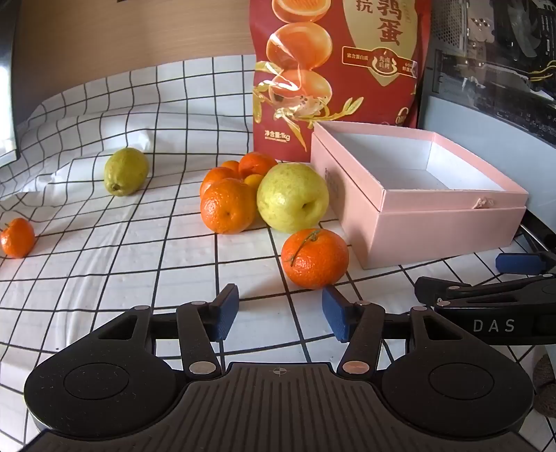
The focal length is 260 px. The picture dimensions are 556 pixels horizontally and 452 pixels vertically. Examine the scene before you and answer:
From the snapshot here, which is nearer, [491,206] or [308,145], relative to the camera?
[491,206]

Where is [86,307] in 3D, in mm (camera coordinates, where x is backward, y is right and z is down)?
(-151, -145, 59)

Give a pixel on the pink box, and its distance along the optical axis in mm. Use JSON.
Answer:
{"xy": [448, 223], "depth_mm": 173}

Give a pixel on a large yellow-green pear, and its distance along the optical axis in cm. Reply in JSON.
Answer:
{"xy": [293, 197], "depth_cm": 19.4}

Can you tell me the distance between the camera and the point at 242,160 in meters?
0.273

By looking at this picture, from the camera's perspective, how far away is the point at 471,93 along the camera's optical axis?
0.295 metres

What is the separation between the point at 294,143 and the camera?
35.2cm

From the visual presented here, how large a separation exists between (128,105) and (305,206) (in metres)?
0.365

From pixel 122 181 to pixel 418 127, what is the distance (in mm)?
459

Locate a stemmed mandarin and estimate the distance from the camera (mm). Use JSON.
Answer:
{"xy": [315, 258], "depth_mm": 157}

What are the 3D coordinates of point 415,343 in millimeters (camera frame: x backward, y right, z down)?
(-65, 42, 34)

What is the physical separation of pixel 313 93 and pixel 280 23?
0.109m

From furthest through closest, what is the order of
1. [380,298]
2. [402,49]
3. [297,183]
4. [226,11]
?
[226,11]
[402,49]
[297,183]
[380,298]

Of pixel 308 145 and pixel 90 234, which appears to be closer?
pixel 90 234

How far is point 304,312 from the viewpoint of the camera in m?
0.161

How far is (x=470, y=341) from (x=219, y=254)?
0.182 m

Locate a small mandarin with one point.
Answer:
[17, 238]

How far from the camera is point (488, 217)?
0.177 metres

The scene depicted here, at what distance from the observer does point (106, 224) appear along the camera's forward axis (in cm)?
24.0

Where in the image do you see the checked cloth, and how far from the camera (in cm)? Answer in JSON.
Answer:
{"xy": [104, 264], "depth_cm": 19.0}

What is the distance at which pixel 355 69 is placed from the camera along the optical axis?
0.926 ft

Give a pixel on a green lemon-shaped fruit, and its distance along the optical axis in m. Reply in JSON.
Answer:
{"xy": [126, 171], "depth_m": 0.267}

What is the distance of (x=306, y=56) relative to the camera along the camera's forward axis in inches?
11.03
